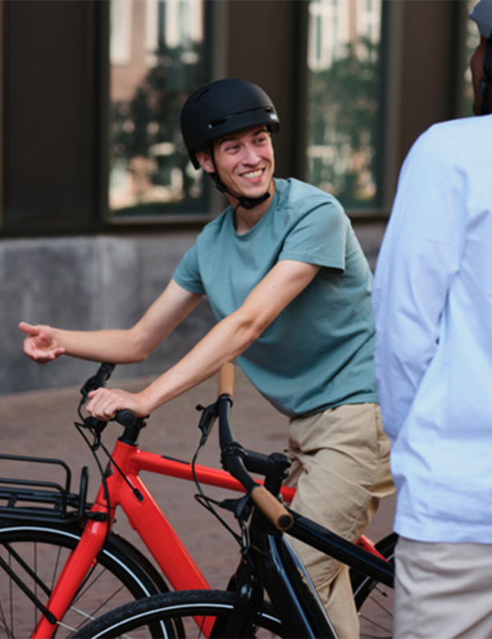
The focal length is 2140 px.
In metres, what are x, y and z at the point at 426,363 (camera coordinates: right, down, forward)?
(0.32, 0.08, 3.81)

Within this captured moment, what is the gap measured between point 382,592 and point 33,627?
0.94 meters

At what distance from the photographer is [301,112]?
18122 mm

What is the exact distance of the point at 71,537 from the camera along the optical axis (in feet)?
17.6

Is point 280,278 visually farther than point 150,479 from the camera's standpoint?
No

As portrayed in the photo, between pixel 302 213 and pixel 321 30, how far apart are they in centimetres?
1317

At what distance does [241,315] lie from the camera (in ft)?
17.0

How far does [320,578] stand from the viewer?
5.29 m

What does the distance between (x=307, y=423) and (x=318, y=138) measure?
13.2m

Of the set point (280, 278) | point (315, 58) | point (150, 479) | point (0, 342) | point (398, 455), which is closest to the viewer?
point (398, 455)

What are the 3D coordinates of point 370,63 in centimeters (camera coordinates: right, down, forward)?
(112, -232, 1933)

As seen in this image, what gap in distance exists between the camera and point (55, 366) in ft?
49.9

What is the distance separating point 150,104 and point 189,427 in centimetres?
407

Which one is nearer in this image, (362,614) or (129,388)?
(362,614)

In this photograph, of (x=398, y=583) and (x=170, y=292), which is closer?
(x=398, y=583)

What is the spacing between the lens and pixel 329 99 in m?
18.9

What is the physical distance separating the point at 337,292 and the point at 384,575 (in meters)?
1.26

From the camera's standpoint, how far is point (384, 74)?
19.5 meters

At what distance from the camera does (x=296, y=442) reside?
5784mm

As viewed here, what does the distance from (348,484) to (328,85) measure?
13.6 m

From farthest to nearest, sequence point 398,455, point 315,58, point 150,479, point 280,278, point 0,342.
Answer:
point 315,58
point 0,342
point 150,479
point 280,278
point 398,455

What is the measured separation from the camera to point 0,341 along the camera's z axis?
48.1ft

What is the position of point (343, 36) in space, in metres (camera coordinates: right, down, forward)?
(0.86, -2.50, 18.85)
